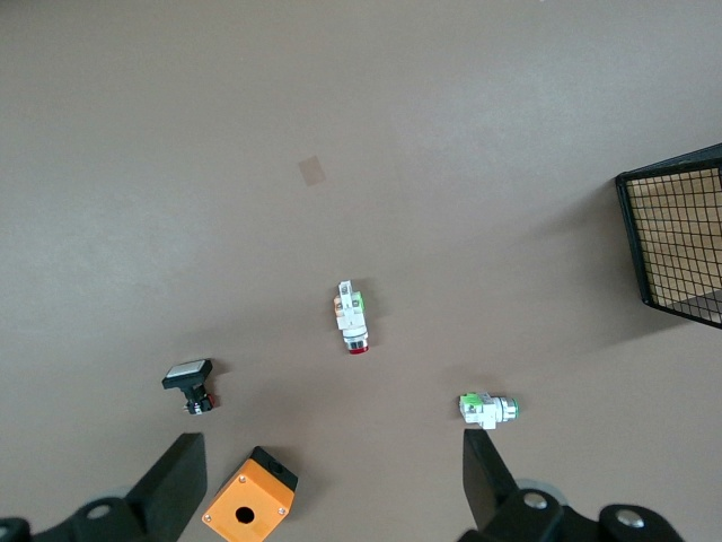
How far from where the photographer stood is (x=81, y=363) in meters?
0.54

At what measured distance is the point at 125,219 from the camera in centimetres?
51.4

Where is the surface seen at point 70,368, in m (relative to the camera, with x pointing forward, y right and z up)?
(0.542, -0.368, -0.116)

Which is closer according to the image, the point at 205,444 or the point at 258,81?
the point at 258,81

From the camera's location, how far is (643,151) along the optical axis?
0.49 metres

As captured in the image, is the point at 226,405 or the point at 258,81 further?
the point at 226,405

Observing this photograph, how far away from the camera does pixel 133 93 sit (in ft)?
1.62

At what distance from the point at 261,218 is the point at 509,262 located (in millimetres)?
295

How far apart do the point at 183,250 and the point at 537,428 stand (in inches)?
19.05

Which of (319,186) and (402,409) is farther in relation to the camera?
(402,409)

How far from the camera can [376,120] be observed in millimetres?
492

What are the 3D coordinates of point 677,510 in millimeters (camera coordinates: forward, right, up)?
(551, 397, -298)

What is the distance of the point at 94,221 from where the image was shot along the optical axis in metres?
0.52

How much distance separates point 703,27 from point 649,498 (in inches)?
21.90

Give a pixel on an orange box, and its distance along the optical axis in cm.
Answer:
[249,501], 49.3 cm

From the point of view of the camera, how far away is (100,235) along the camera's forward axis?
0.52m

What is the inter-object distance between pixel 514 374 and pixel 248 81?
0.46 metres

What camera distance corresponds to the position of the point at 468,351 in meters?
0.53
